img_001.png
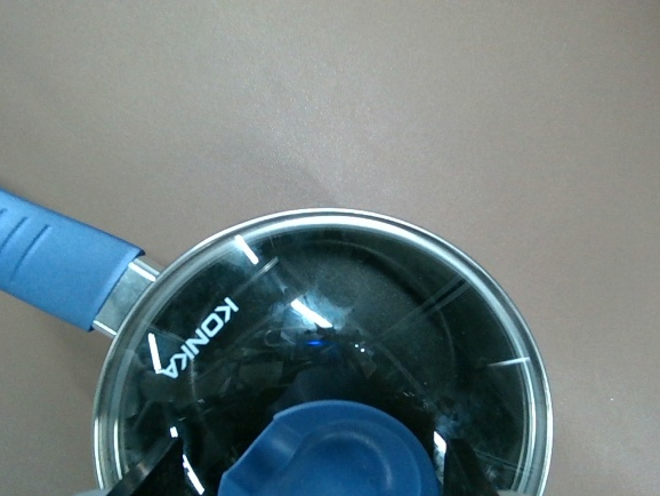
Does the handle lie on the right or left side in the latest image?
left
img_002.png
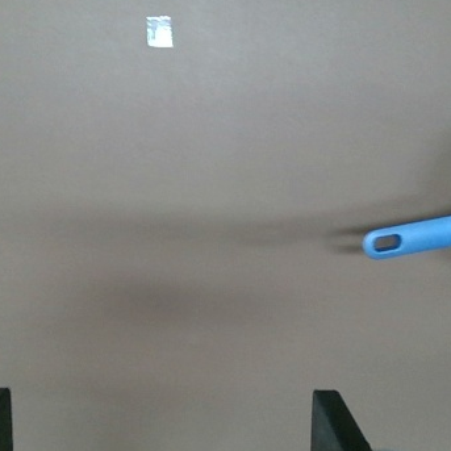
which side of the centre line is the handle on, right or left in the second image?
right
